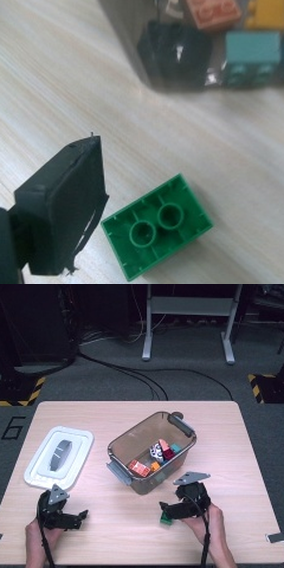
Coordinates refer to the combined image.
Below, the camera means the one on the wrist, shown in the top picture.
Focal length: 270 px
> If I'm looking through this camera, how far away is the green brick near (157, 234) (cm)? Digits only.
13.8
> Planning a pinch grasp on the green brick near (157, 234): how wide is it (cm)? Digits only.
3.2
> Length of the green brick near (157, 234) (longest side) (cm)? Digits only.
4.7
